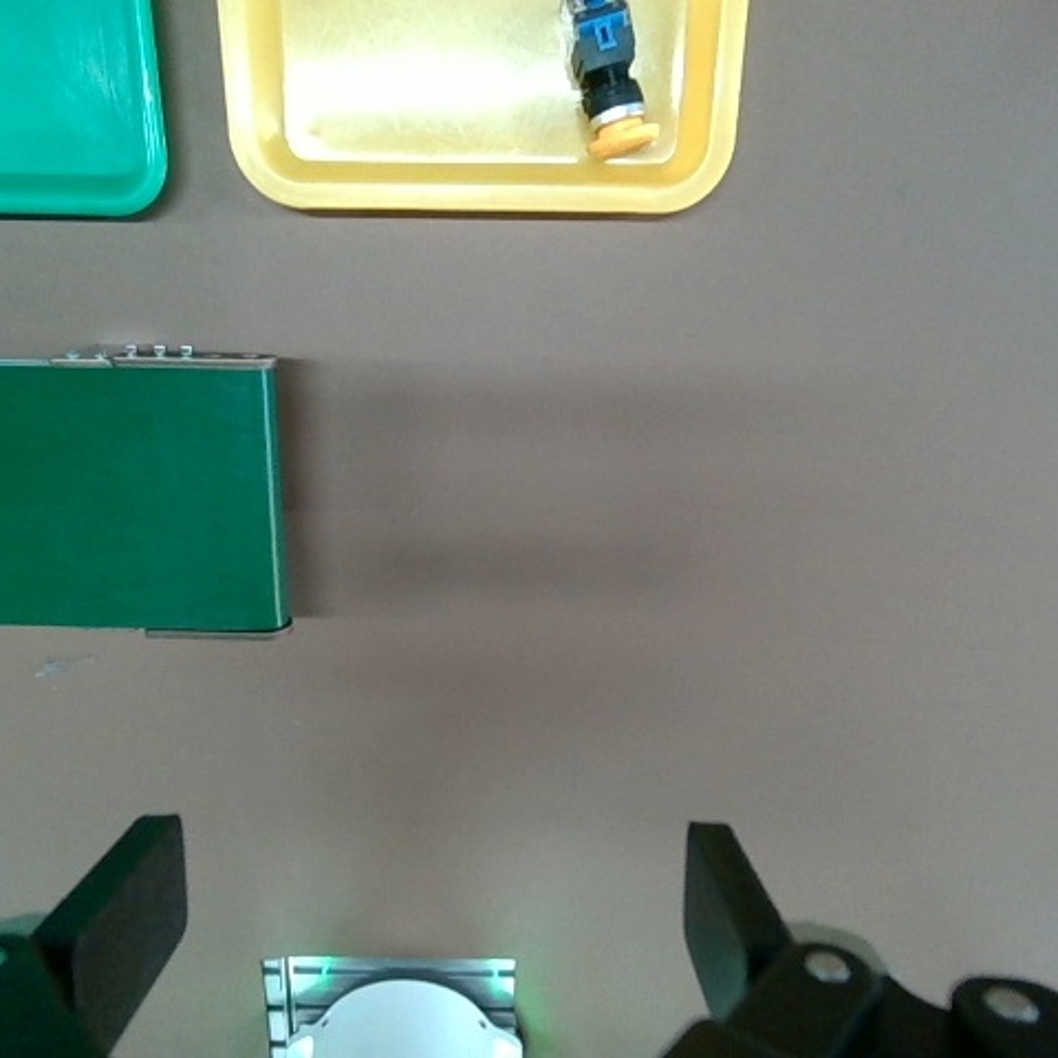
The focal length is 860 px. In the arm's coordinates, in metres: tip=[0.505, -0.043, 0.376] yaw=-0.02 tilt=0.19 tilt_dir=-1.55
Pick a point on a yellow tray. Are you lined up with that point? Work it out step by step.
Yellow tray: at (369, 104)
Going straight down, the gripper lands at: (470, 442)
Offset right in the picture ~ -0.052 m
Offset up in the picture ~ 0.188 m
Picture right, in the arm's axes = (cos(yaw), sin(yaw)) = (cos(-0.02), sin(-0.02)) = (1.000, -0.020)
Picture up, in the arm's axes = (-sin(yaw), cos(yaw)) = (0.020, 1.000)
Move = offset right * picture right + offset up * picture up = -0.052 * (1.000, -0.020) + 0.188 * (0.020, 1.000) = (-0.048, 0.189) m
Goal = tip + move = (0.505, -0.043) + (-0.048, 0.189) = (0.457, 0.146) m
Distance to move = sqrt((-0.048)**2 + 0.189**2) = 0.195 m
Lined up (within 0.02 m)? 0.195 >= 0.02, so no
